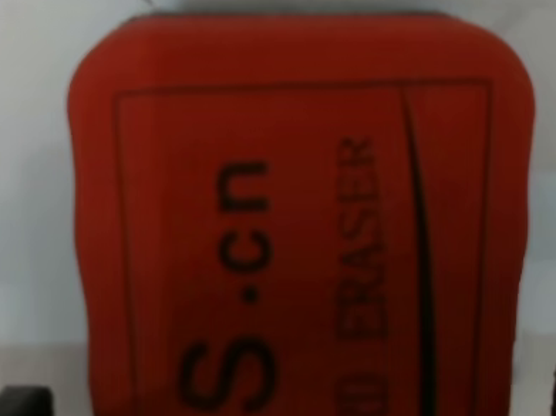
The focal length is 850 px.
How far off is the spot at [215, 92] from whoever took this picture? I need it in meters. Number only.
0.107
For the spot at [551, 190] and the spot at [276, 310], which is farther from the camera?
spot at [551, 190]
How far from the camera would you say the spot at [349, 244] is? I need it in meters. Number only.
0.111
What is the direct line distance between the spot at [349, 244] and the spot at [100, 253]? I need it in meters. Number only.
0.032
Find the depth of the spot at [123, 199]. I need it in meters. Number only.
0.109
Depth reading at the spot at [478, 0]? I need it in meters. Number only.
0.129
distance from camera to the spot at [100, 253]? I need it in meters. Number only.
0.111
